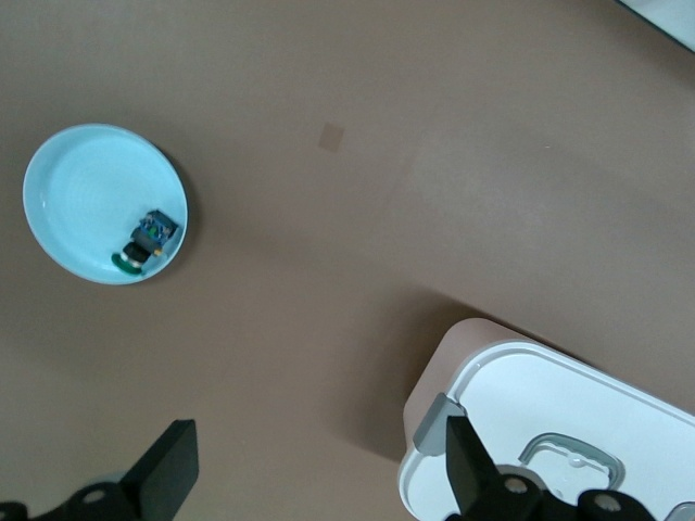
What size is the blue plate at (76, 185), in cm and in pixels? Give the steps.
True size ≈ 18.4 cm
Opposite edges: (71, 271), (139, 136)
Apparent size = √((139 - 71)² + (271 - 136)²) = 151 px
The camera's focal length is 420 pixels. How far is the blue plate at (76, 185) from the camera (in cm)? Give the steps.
Depth = focal length · true size / apparent size = 420 · 18.4 / 151 = 51.2 cm
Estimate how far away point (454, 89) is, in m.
0.488
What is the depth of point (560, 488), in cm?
45.4
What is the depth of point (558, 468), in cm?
44.6
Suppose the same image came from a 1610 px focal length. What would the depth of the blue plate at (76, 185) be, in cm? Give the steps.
Depth = focal length · true size / apparent size = 1610 · 18.4 / 151 = 196.2 cm
